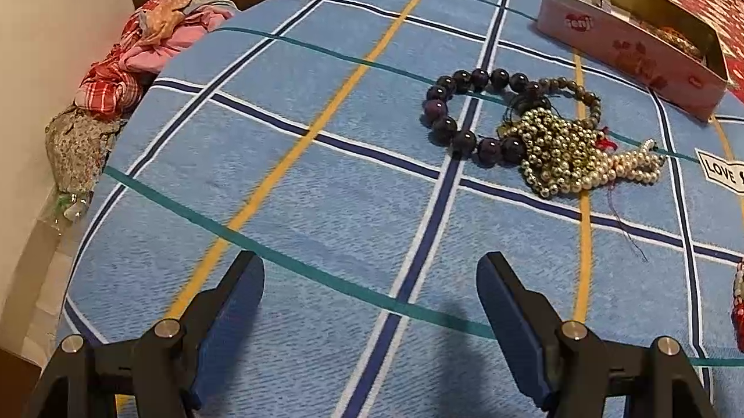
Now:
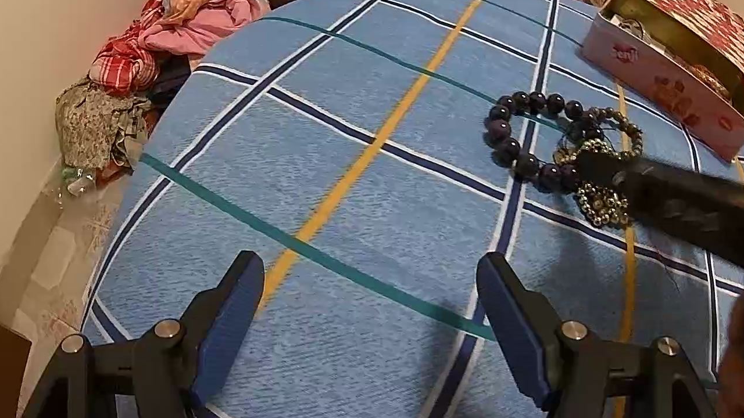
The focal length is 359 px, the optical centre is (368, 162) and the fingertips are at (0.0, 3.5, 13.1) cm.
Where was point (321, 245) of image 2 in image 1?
[250, 233]
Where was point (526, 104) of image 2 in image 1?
[467, 82]
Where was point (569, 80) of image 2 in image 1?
[520, 55]
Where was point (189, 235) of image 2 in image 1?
[138, 233]
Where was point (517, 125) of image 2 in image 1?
[458, 103]
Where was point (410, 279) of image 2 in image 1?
[334, 260]
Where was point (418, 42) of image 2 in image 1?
[360, 34]
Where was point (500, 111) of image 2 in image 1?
[437, 91]
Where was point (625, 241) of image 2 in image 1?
[579, 211]
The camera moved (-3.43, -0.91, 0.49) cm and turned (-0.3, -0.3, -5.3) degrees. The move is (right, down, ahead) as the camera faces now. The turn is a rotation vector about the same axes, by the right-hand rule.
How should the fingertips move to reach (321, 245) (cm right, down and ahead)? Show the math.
Same point in image 1: (250, 233)
Lens distortion: small
With the camera's turn undone = (250, 233) rotated by (0.3, 0.3, 5.3) degrees = (246, 220)
Parallax in x = 246 - 321 = -75 px
Pixels from centre = 246 - 368 = -122 px
Depth = (focal length * move right - pixels from centre * move ahead) / parallax = (359 * (-3.43) - (-122) * 0.49) / (-75) = (-1231.37 - (-59.78)) / (-75) = -1171.59 / (-75) = 15.6 cm
Right of the camera = (x - centre x) * depth / focal length = (321 - 368) * 15.6 / 359 = -2.0 cm
Down from the camera = (y - centre y) * depth / focal length = (245 - 162) * 15.6 / 359 = 3.6 cm
Offset = (right, down, depth) - fingertips = (-2.0, 3.6, 15.6) - (0.0, 3.5, 13.1) = (-2.0, 0.1, 2.5) cm
Between the fingers? no
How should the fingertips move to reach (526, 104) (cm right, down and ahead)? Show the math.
Same point in image 1: (467, 82)
Lens distortion: too large to triangulate
Depth by eye ~ 22.1 cm
Right of the camera ~ 10.5 cm
Down from the camera ~ -3.9 cm
Offset = (right, down, depth) - fingertips = (10.5, -3.9, 22.1) - (0.0, 3.5, 13.1) = (10.5, -7.4, 9.0) cm
Between the fingers? no
